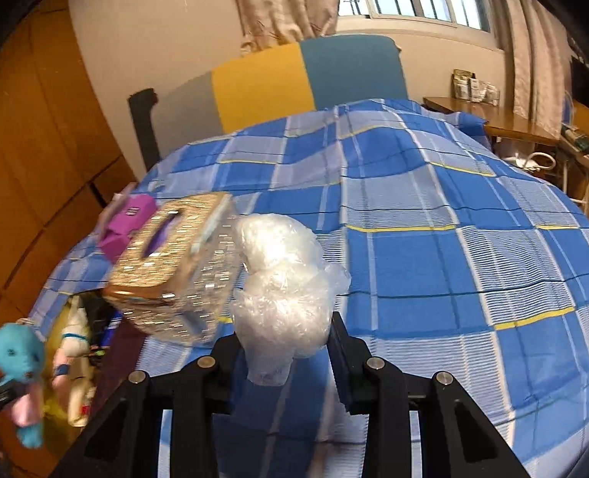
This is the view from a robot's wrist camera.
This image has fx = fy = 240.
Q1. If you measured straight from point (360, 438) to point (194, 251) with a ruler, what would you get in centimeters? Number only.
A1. 22.0

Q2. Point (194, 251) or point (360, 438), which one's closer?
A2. point (360, 438)

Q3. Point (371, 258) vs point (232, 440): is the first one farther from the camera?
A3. yes

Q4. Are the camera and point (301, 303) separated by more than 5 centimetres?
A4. yes

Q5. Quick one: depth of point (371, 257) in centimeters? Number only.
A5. 27.9

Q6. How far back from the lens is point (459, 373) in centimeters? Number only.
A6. 14.9

